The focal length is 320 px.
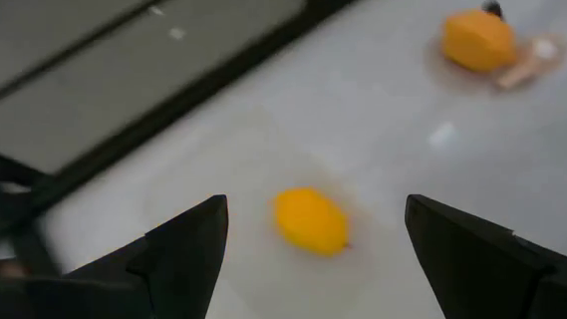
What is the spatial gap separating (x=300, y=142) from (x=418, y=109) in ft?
0.42

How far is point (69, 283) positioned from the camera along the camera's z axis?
0.04 metres

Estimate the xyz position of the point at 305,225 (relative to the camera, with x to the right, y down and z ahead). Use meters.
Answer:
(0.017, 0.051, 0.249)

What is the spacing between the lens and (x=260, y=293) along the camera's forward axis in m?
0.28

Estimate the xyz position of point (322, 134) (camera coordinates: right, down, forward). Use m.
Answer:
(0.039, -0.026, 0.326)

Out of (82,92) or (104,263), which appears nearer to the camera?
(104,263)

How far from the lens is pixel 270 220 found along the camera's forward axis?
0.980 ft

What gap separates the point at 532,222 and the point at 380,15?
26.7 cm

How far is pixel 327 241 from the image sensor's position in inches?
9.80

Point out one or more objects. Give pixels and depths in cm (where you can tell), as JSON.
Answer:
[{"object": "garlic bulb", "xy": [529, 62], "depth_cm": 31.8}, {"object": "clear basket", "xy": [254, 126]}]

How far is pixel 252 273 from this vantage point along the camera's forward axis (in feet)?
0.93

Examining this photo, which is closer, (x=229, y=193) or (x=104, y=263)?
(x=104, y=263)

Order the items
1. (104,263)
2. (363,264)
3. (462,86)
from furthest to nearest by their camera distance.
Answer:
(462,86)
(363,264)
(104,263)

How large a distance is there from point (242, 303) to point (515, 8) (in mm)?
438

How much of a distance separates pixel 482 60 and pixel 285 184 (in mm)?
237

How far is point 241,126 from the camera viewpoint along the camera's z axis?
1.093 feet

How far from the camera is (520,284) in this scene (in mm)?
61

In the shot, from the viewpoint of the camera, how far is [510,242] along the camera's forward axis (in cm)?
7.0
